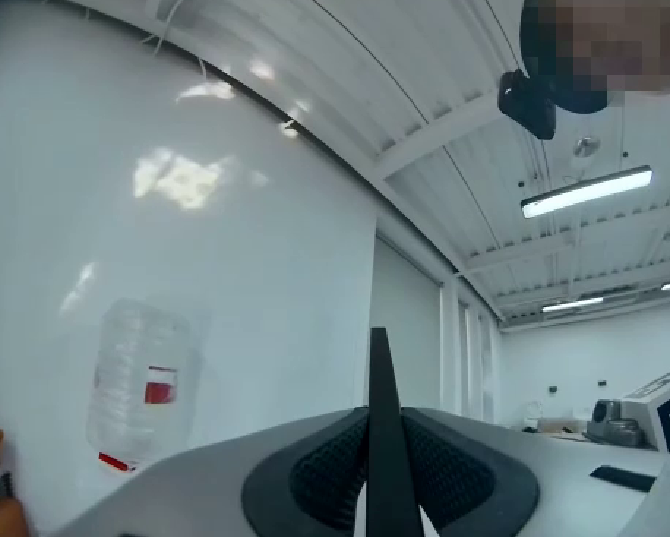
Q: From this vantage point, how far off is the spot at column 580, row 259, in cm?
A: Approx. 214.4 centimeters
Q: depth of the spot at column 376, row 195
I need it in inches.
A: Approx. 81.1 inches
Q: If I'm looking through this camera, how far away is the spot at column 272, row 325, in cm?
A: Approx. 107.2 centimeters
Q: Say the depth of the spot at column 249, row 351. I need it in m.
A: Approx. 0.959 meters
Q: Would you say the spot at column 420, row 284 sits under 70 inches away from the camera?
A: Nope
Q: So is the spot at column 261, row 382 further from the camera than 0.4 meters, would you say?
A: Yep
